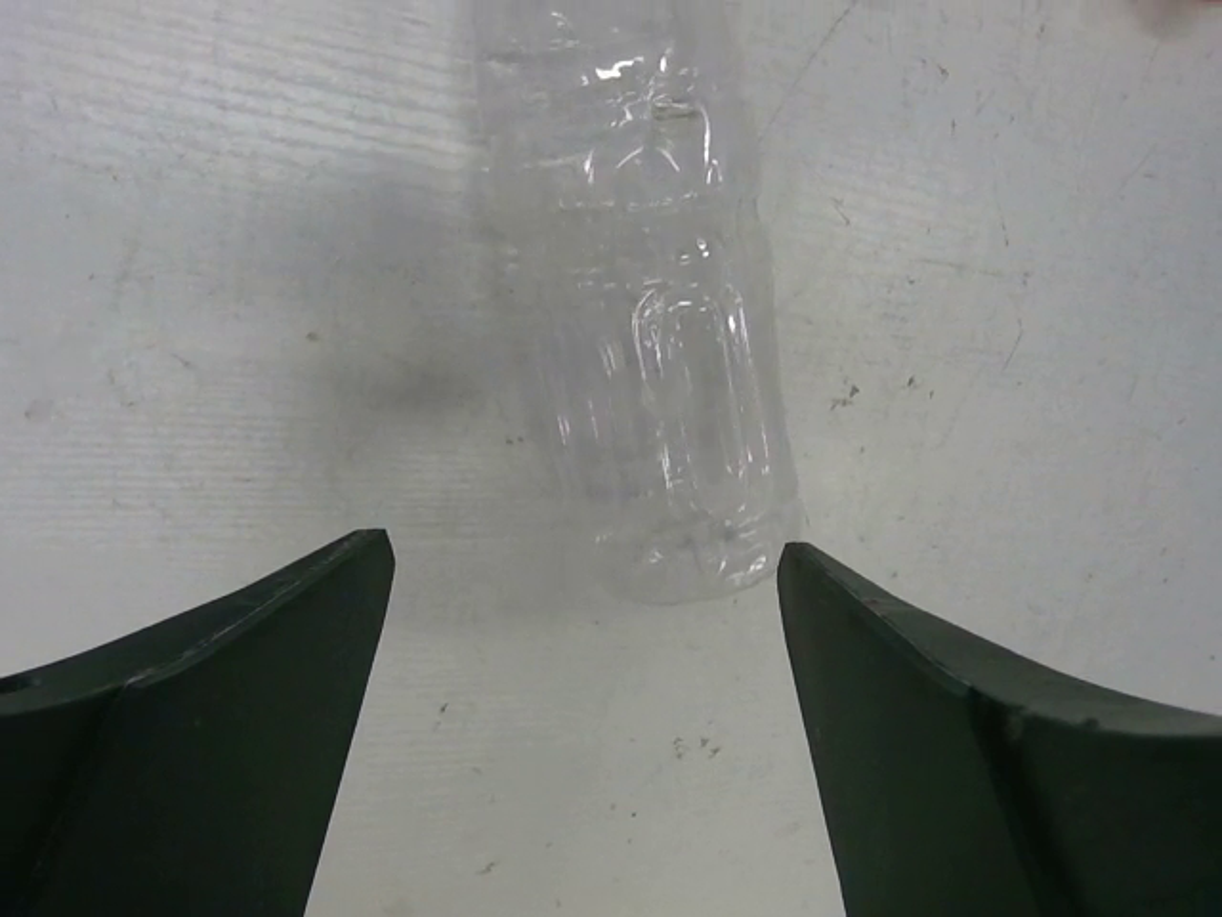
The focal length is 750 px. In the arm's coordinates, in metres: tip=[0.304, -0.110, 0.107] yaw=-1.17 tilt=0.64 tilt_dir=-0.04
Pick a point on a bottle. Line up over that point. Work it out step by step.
Bottle: pixel (613, 109)
Going straight down, the gripper lands at: (503, 432)
Offset right in the picture ≈ 0.034 m
Offset up in the picture ≈ 0.094 m
Picture right, in the arm's axes = (cos(yaw), sin(yaw)) = (cos(-1.17), sin(-1.17)) = (0.390, -0.921)
Picture up, in the arm's axes = (-sin(yaw), cos(yaw)) = (0.921, 0.390)
Move = offset right · picture right + offset up · picture up = 0.034 · (0.390, -0.921) + 0.094 · (0.921, 0.390) = (0.100, 0.005) m
Goal = tip + move = (0.304, -0.110) + (0.100, 0.005) = (0.404, -0.105) m
Length of the move = √(0.100² + 0.005²) = 0.100 m
Lined up to begin with (within 0.02 m)? 0.100 ≥ 0.02, so no
